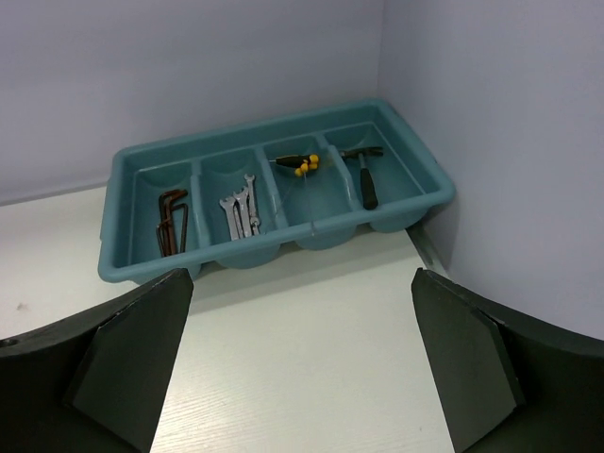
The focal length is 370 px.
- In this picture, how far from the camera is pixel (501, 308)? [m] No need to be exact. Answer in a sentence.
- Pixel (501, 308) appears at a camera distance of 0.10 m.
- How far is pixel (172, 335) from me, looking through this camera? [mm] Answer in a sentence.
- The estimated depth of pixel (172, 335) from the camera is 130 mm.
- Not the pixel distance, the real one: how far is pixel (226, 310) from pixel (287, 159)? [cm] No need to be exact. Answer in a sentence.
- From pixel (226, 310) to pixel (287, 159) it is 30 cm.
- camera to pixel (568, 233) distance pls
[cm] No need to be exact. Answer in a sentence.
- Looking through the camera, pixel (568, 233) is about 37 cm away.
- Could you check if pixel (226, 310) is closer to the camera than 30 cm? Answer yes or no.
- no
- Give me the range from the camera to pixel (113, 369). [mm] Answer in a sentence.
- The camera sees pixel (113, 369) at a depth of 91 mm.
